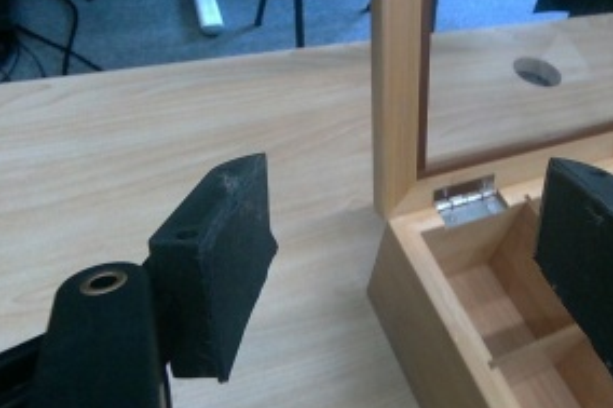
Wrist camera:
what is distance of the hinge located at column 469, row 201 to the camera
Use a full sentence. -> The hinge located at column 469, row 201 appears at a camera distance of 24.6 centimetres.
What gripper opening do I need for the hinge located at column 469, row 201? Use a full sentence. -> A gripper closing on the hinge located at column 469, row 201 needs an opening of about 1.9 centimetres.
